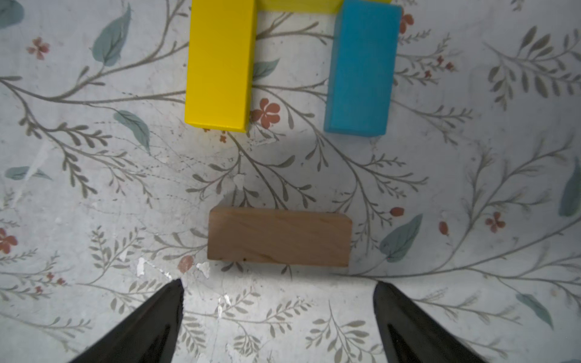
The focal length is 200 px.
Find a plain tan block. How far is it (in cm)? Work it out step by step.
Location: (253, 235)
Edge pixels: (209, 233), (350, 240)
Span in pixels = sqrt((350 - 209)**2 + (240 - 233)**2) = 141 px
True span ~ 7.3 cm
Distance = focal length * true span / span in pixels = 200 * 7.3 / 141 = 10.4 cm
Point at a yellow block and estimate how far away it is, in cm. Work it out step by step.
Location: (222, 29)
Edge pixels: (188, 62), (252, 66)
Span in pixels = sqrt((252 - 188)**2 + (66 - 62)**2) = 64 px
True span ~ 3.1 cm
Distance = focal length * true span / span in pixels = 200 * 3.1 / 64 = 9.7 cm
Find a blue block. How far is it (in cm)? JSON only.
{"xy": [368, 20], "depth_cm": 10.1}
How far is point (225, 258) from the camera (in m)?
0.105
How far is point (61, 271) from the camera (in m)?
0.117
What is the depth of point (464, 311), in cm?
12.9
